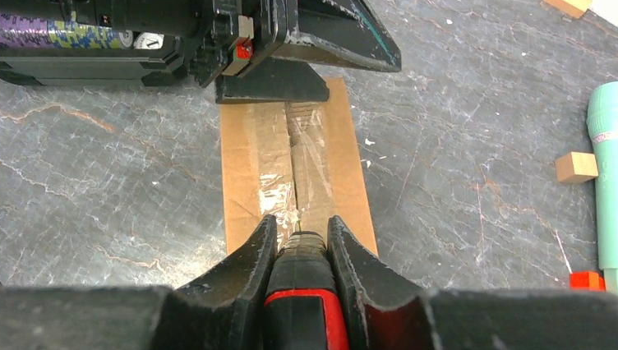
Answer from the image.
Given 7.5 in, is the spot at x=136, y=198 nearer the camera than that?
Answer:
No
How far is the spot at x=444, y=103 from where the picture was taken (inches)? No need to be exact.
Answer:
16 in
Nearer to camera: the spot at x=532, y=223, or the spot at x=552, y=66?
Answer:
The spot at x=532, y=223
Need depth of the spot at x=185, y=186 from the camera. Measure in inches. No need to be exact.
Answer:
14 in
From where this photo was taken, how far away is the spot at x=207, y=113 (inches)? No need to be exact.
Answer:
15 in
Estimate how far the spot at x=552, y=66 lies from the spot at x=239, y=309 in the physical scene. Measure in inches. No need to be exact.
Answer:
20 in
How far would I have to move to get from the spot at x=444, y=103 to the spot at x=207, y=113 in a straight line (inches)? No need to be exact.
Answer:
11 in
